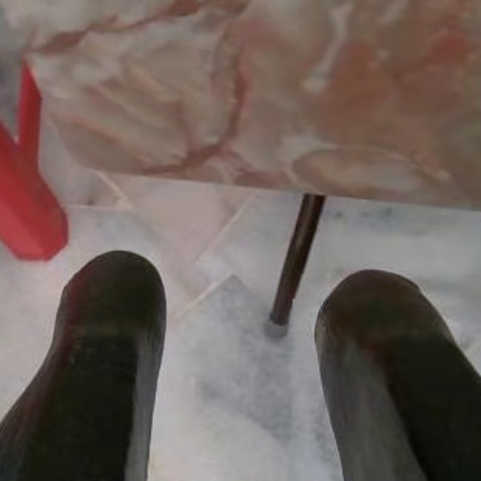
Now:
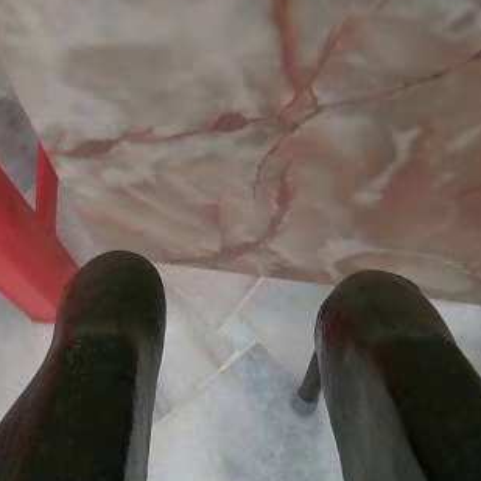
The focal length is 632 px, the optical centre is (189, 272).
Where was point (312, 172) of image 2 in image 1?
[262, 58]
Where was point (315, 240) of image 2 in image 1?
[272, 138]
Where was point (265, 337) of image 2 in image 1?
[239, 269]
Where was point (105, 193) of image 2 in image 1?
[77, 94]
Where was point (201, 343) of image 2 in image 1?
[178, 276]
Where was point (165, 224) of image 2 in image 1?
[135, 129]
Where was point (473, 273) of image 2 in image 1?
[419, 168]
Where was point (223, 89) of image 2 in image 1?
out of view
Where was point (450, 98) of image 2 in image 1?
out of view
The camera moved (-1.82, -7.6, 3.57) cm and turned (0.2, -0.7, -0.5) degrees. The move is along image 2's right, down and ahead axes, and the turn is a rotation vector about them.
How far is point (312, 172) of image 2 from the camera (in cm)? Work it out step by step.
Same point in image 1: (262, 58)
Lens distortion: small
Corrected for the turn = (262, 58) rotated by (-0.2, 0.7, 0.5) degrees = (272, 61)
Shift in y = 61 - 172 = -111 px
Pixels from centre = 61 - 272 = -211 px
Depth = (focal length * move down - pixels from centre * move ahead) / shift = (632 * (-7.6) - (-211) * 3.57) / (-111) = (-4803.2 - (-753.27)) / (-111) = -4049.93 / (-111) = 36.5 cm
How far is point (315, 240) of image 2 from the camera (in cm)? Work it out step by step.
Same point in image 1: (272, 138)
Lens distortion: small
Corrected for the turn = (272, 138) rotated by (-0.2, 0.7, 0.5) degrees = (281, 141)
Shift in y = 141 - 240 = -99 px
Pixels from centre = 141 - 272 = -131 px
Depth = (focal length * move down - pixels from centre * move ahead) / shift = (632 * (-7.6) - (-131) * 3.57) / (-99) = (-4803.2 - (-467.67)) / (-99) = -4335.53 / (-99) = 43.8 cm
